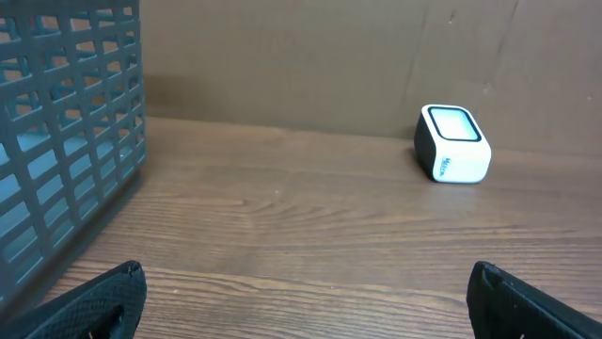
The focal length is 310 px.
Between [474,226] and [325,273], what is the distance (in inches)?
8.52

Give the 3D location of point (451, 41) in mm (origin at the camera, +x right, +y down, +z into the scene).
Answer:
(259, -225, 529)

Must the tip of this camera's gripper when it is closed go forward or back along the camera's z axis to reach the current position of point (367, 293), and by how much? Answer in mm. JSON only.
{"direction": "forward", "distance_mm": 196}

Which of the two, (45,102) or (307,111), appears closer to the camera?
(45,102)

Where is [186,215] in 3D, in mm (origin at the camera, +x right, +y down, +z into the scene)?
(-140, 54, 369)

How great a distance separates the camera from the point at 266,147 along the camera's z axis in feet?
1.776

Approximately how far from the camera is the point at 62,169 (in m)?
0.247

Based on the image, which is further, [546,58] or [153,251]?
[546,58]

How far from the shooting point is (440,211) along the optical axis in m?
0.414

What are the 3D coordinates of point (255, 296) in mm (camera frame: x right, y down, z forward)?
(-43, 115, 279)

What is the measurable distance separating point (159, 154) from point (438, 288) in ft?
1.427

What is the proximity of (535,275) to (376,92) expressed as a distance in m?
0.385

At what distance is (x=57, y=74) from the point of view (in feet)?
0.725

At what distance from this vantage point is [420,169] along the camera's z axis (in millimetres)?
513

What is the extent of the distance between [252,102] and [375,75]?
9.65 inches

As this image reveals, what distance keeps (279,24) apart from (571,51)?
50.8 cm

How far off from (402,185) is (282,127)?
0.909ft

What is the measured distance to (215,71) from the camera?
0.590 metres

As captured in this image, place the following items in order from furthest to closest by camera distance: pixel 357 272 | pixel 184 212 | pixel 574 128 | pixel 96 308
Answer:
pixel 574 128 → pixel 184 212 → pixel 357 272 → pixel 96 308

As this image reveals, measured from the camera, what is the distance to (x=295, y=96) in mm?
602

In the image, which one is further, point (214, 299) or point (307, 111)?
point (307, 111)

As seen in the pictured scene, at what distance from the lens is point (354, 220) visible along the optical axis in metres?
0.384

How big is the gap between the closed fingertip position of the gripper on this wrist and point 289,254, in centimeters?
23.9

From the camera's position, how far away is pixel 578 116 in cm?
58.0

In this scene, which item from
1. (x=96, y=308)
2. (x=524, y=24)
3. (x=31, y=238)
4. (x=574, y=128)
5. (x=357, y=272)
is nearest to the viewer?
(x=96, y=308)

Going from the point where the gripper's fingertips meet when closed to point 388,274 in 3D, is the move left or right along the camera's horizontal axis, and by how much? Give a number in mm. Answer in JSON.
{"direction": "right", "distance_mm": 89}

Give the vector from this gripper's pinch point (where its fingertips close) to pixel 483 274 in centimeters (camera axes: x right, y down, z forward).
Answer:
(5.2, -0.4, -1.0)
